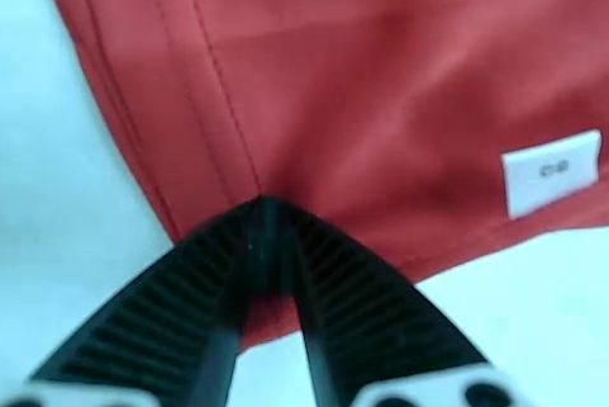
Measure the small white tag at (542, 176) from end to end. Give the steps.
Real span ≈ 2.3 cm
Edge pixels: (505, 187), (598, 162)
Span in pixels = √((598 - 505)² + (187 - 162)²) = 96 px
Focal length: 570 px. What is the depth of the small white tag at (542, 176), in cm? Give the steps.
Depth = focal length × real span / span in pixels = 570 × 2.3 / 96 = 13.7 cm
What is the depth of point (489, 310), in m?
0.14
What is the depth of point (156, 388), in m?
0.08
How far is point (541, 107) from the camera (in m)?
0.13
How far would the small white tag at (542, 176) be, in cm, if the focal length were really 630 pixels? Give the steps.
Depth = focal length × real span / span in pixels = 630 × 2.3 / 96 = 15.1 cm
